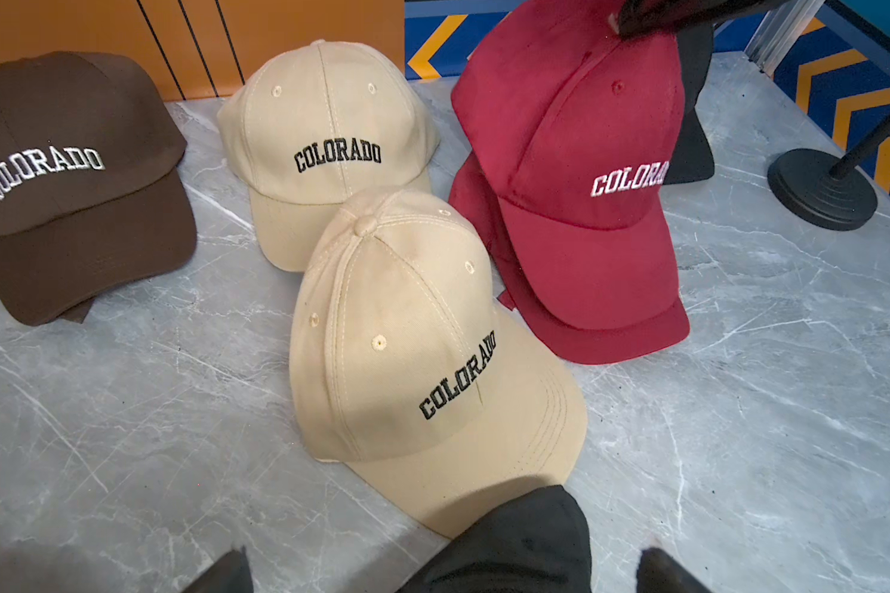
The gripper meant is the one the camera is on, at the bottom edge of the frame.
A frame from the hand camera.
What forward distance along the gripper's pointing direction separates the fingertips from the brown cap at column 55, row 144 in meters?

0.279

i need the depth for the beige cap at column 325, row 126
I need it in meters.

0.347

Identify whether the brown cap at column 55, row 144 is left or right of the gripper in the image.

left

You're looking through the wrist camera. How would you move to aim straight at the beige cap at column 325, row 126 in meters?

left 0.105; up 0.088

